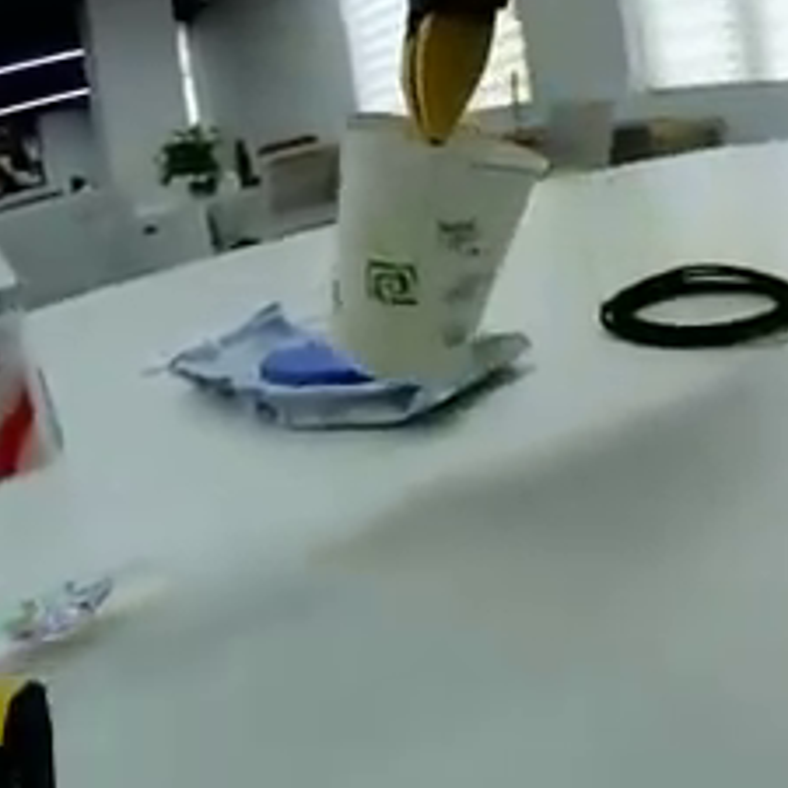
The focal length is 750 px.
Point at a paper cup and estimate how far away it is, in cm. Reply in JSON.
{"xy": [425, 211], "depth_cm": 22.9}
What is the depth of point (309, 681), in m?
0.193
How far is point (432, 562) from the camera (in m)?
0.249
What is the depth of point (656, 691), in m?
0.174
